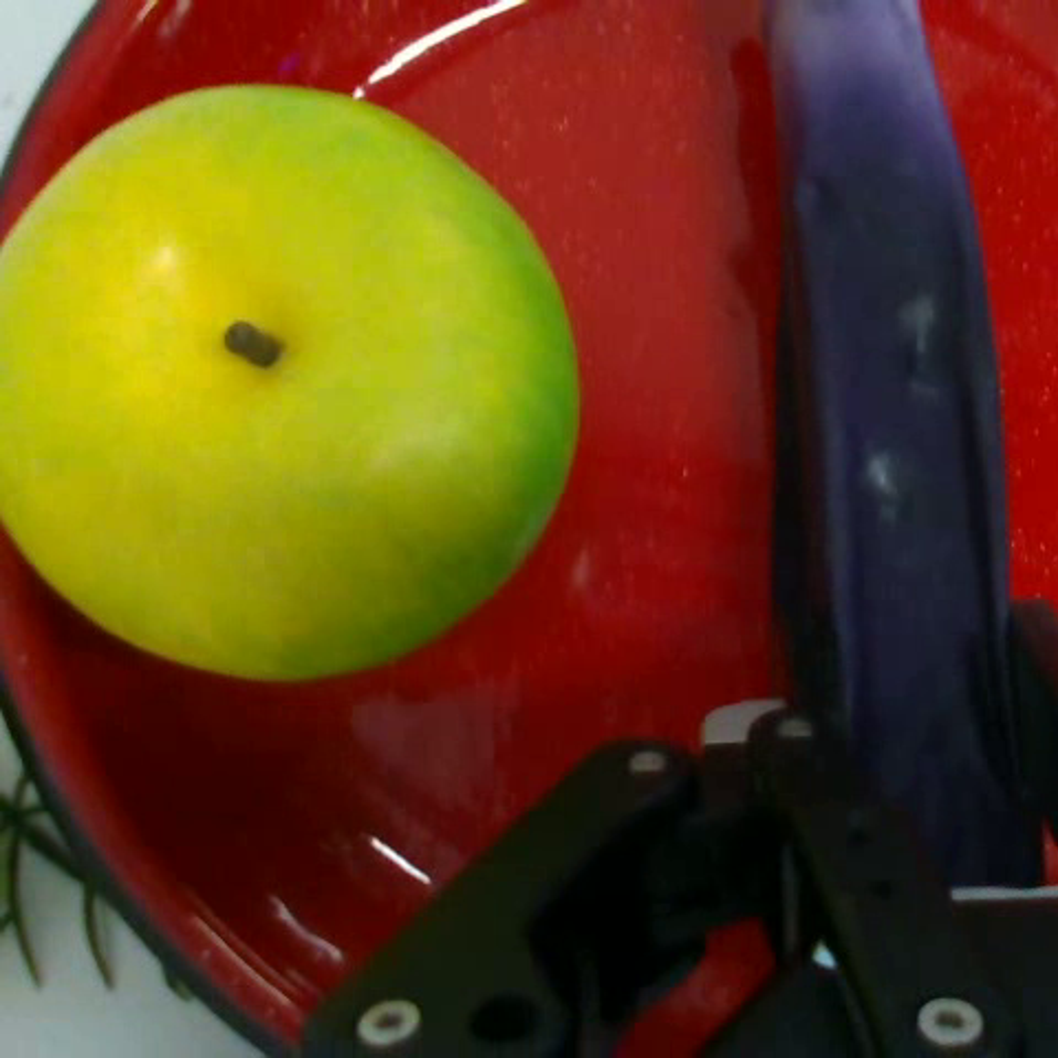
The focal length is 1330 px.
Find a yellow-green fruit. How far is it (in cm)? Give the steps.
Location: (292, 373)
Edge pixels: (288, 89), (288, 677)
Apparent span = 677 - 89 = 588 px
Physical span ≈ 7.8 cm
Distance = focal length * physical span / apparent span = 1330 * 7.8 / 588 = 17.6 cm
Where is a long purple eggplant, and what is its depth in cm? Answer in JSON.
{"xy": [893, 534], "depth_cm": 18.8}
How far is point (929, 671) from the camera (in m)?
0.184
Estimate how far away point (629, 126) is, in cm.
24.5
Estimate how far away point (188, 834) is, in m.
0.198
